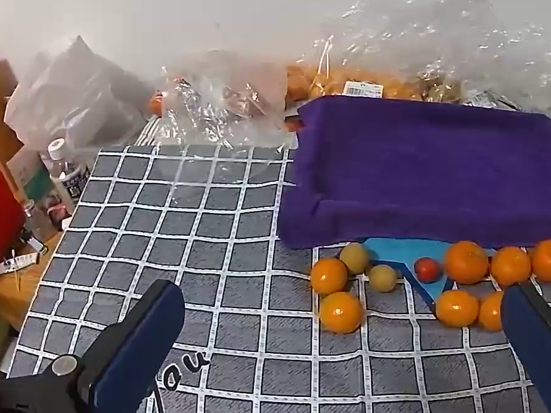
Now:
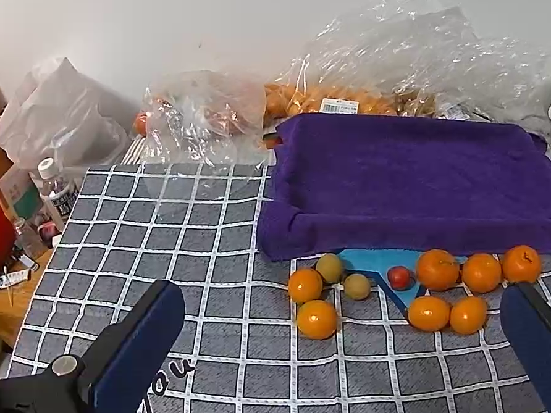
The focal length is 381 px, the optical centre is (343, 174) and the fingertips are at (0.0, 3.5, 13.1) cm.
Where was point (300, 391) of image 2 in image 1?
[322, 388]
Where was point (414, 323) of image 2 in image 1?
[441, 318]
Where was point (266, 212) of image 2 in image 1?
[287, 197]
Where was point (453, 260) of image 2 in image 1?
[482, 252]
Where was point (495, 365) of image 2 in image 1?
[520, 364]
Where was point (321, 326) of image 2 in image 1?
[345, 320]
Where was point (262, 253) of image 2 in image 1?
[283, 240]
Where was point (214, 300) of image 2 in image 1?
[231, 289]
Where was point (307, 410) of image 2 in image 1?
[329, 408]
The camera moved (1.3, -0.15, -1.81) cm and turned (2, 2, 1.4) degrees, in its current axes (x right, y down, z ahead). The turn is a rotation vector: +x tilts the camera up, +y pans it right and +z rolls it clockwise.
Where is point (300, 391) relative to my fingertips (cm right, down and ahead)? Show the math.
Match in image 1: (322, 388)
Lens distortion: too large to triangulate
Estimated depth ~ 26.1 cm
Right of the camera ~ -3.3 cm
Down from the camera ~ 16.9 cm
From the fingertips = (right, down, depth) - fingertips = (-3.3, 16.9, 26.1) - (0.0, 3.5, 13.1) = (-3.3, 13.4, 13.0) cm
Between the fingers? no
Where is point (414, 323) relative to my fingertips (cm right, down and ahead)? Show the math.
Match in image 1: (441, 318)
Lens distortion: too large to triangulate
Estimated depth ~ 30.8 cm
Right of the camera ~ 6.1 cm
Down from the camera ~ 12.9 cm
From the fingertips = (right, down, depth) - fingertips = (6.1, 12.9, 30.8) - (0.0, 3.5, 13.1) = (6.1, 9.4, 17.7) cm
Between the fingers? no
